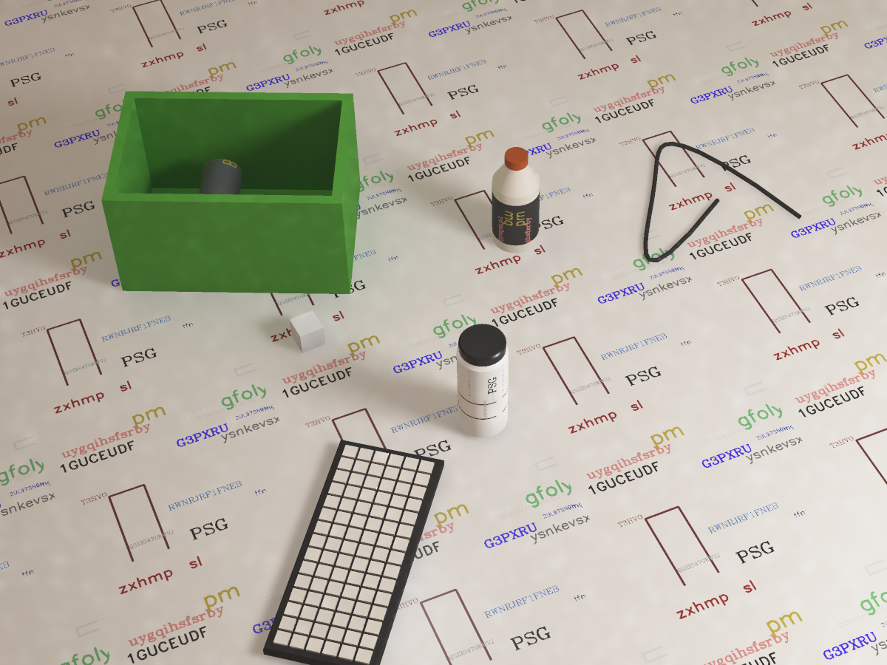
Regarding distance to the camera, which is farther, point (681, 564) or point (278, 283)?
point (278, 283)

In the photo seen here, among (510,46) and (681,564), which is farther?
(510,46)

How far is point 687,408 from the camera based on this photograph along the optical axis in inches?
89.51

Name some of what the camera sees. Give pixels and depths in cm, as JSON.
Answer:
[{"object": "bottle", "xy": [515, 203], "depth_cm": 237.4}]

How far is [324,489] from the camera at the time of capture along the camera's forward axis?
2.189 meters

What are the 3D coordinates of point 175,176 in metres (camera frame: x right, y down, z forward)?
(-0.366, -0.214, 2.516)

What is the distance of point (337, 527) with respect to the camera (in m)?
2.151

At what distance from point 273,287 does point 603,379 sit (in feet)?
1.471

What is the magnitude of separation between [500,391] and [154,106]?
2.042 ft

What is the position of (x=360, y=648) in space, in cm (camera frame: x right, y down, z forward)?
(-9.2, 35.1, 204.6)

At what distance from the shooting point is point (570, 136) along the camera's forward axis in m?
2.588

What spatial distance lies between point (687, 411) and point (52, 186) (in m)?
0.936

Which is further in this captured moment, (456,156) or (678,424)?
(456,156)

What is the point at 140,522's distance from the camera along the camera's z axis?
2181 mm

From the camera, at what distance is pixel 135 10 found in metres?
2.783

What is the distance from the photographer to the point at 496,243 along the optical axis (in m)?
2.453

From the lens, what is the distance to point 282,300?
2.402m

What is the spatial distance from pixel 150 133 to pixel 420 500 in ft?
2.148
